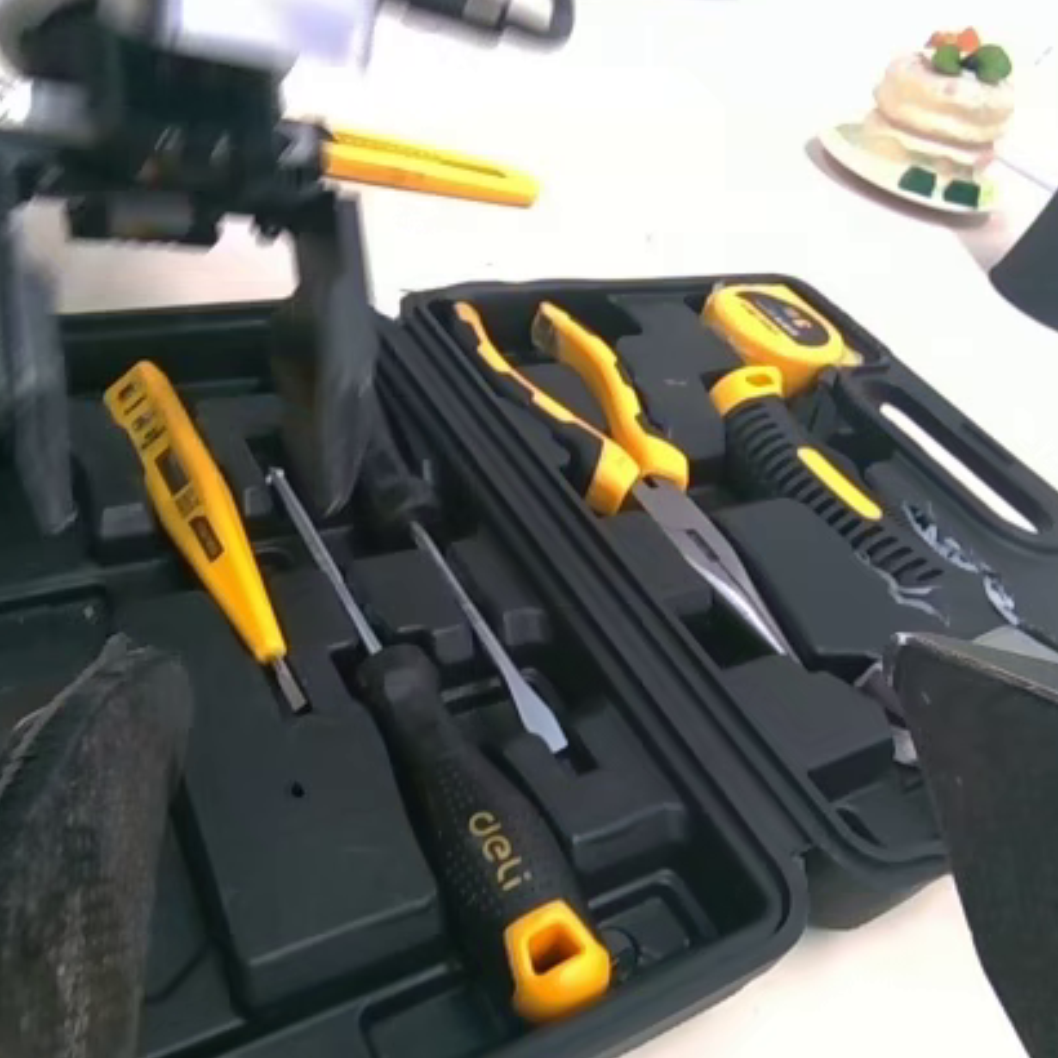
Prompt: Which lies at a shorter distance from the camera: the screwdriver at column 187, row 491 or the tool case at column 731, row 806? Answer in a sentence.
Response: Depth-wise, of the screwdriver at column 187, row 491 and the tool case at column 731, row 806, the nearer is the tool case.

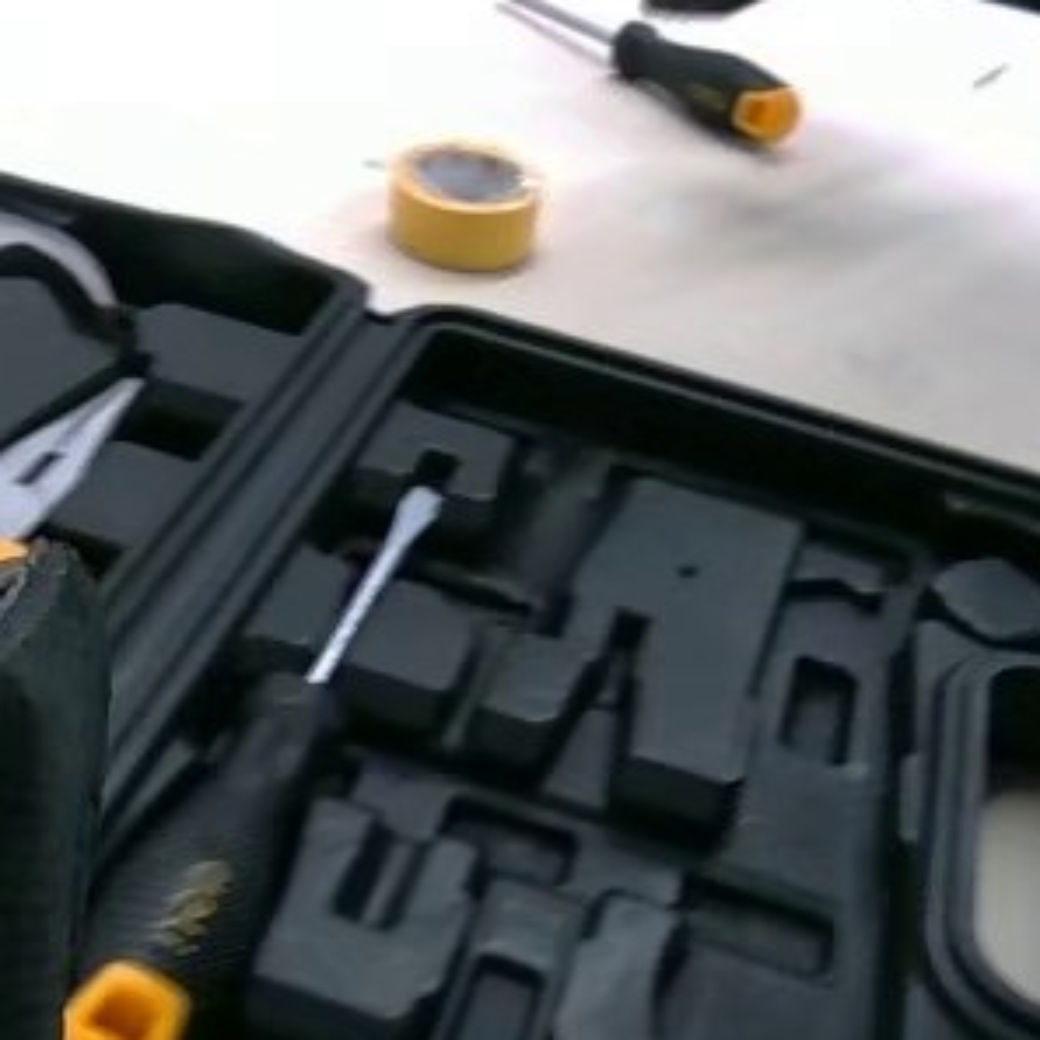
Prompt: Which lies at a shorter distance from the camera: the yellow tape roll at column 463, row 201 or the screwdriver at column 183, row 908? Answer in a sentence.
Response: Depth-wise, of the yellow tape roll at column 463, row 201 and the screwdriver at column 183, row 908, the nearer is the screwdriver.

